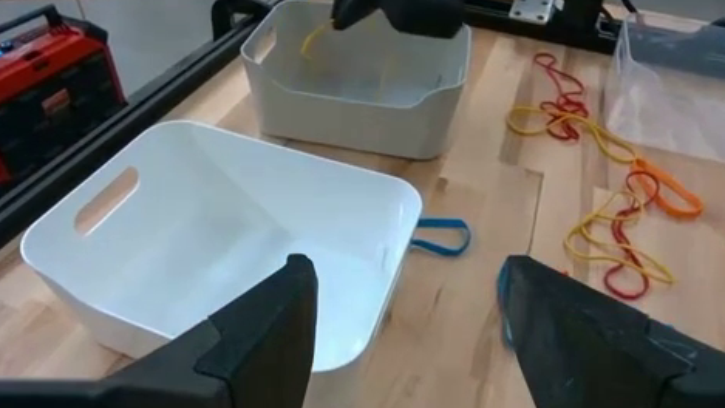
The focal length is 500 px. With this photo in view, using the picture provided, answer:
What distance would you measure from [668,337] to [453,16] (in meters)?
0.323

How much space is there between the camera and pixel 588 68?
0.600 meters

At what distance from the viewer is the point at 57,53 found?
1.497 m

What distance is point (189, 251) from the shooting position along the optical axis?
1.197 ft

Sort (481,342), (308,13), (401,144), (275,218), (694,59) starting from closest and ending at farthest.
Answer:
(481,342)
(275,218)
(401,144)
(308,13)
(694,59)

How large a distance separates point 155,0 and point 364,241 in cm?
287.5

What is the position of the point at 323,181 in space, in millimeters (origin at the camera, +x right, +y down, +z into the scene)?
(-25, -15, 332)

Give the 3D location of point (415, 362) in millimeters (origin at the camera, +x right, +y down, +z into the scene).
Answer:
(33, 99, 315)

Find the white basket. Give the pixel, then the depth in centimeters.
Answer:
(224, 252), 36.5 centimeters

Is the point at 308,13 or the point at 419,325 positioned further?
the point at 308,13

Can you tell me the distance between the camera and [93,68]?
162.6 cm

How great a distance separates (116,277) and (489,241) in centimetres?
26.9

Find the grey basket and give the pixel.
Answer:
(364, 84)

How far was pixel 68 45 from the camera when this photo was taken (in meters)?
1.519

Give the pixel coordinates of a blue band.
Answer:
(442, 232)

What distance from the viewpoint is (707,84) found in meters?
0.576

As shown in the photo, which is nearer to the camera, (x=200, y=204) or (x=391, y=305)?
(x=391, y=305)

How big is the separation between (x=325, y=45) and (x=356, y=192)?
26.4cm

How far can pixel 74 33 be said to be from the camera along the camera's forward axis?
5.155ft

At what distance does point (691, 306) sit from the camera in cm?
35.2
